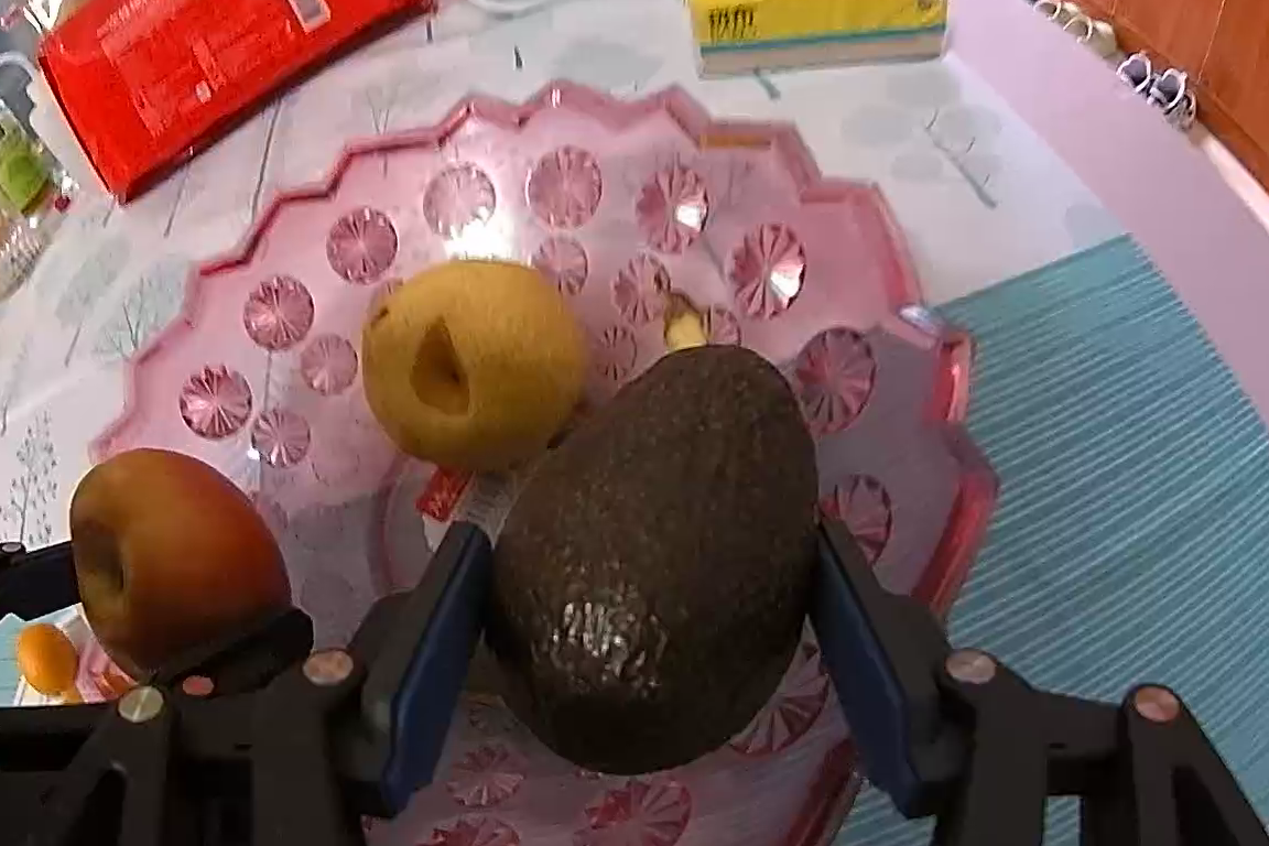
Input: To reach where the dark avocado sits, must the yellow pear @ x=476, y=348 move closer to the camera or farther from the camera?
Output: Closer.
Input: Would the dark avocado be too wide to fit between fingers spread 100 millimeters apart? Reply YES or NO.
Output: NO.
Input: If the robot picked up the yellow pear, which way would it have to carry it in the image to reach the dark avocado, down or up?
Output: Down.
